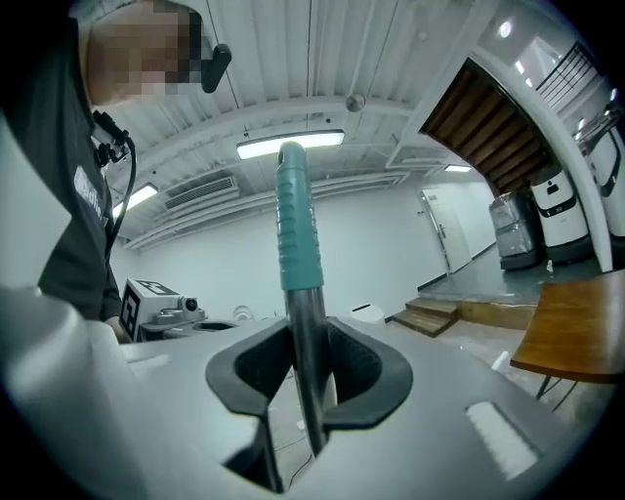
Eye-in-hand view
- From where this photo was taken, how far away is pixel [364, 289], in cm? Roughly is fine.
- 229 centimetres
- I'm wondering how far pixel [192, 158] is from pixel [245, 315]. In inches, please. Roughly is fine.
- 84 inches
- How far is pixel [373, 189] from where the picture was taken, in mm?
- 2758 millimetres
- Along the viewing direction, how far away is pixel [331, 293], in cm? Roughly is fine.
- 226 centimetres
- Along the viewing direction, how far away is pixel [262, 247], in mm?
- 2370 millimetres
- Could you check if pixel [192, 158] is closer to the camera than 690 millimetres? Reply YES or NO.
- NO
